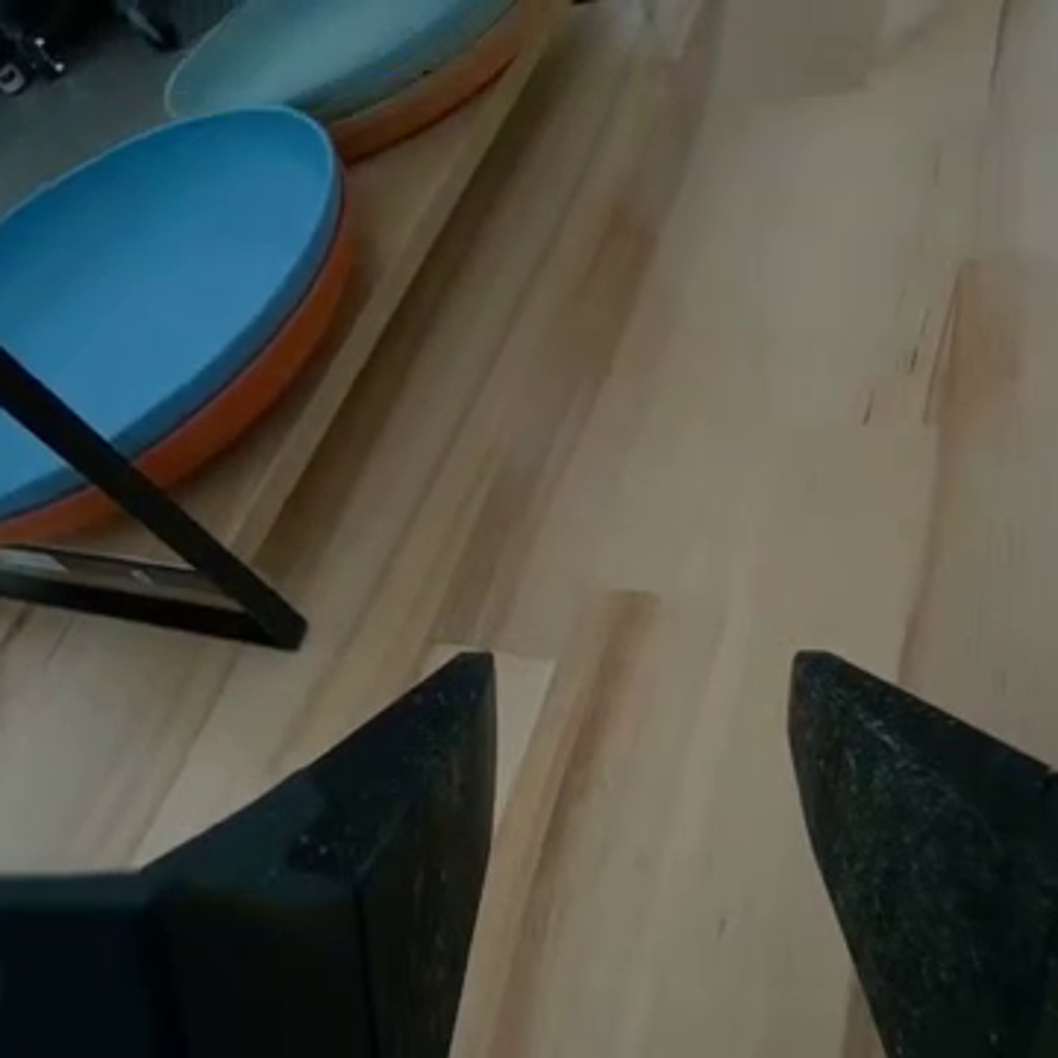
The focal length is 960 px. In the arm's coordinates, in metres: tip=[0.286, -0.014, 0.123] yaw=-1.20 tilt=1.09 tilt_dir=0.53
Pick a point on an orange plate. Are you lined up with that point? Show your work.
Orange plate: pixel (233, 409)
Spot straight below the gripper: (791, 1009)
Gap right in the picture: about -0.133 m
Gap up in the picture: about 0.159 m
Picture right, in the arm's axes = (cos(yaw), sin(yaw)) = (cos(-1.20), sin(-1.20)) = (0.362, -0.932)
Picture up, in the arm's axes = (-sin(yaw), cos(yaw)) = (0.932, 0.362)
Move = gap right * picture right + gap up * picture up = -0.133 * (0.362, -0.932) + 0.159 * (0.932, 0.362) = (0.100, 0.182) m
Goal = tip + move = (0.286, -0.014) + (0.100, 0.182) = (0.386, 0.168) m
Distance to move = sqrt(0.100^2 + 0.182^2) = 0.208 m
Lined up (within 0.02 m)? 0.208 >= 0.02, so no
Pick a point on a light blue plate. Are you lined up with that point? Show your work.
Light blue plate: pixel (136, 280)
Spot straight below the gripper: (791, 1009)
Gap right in the picture: about -0.191 m
Gap up in the picture: about 0.240 m
Picture right, in the arm's axes = (cos(yaw), sin(yaw)) = (cos(-1.20), sin(-1.20)) = (0.362, -0.932)
Picture up, in the arm's axes = (-sin(yaw), cos(yaw)) = (0.932, 0.362)
Move = gap right * picture right + gap up * picture up = -0.191 * (0.362, -0.932) + 0.240 * (0.932, 0.362) = (0.155, 0.265) m
Goal = tip + move = (0.286, -0.014) + (0.155, 0.265) = (0.441, 0.251) m
Distance to move = sqrt(0.155^2 + 0.265^2) = 0.307 m
Lined up (within 0.02 m)? 0.307 >= 0.02, so no
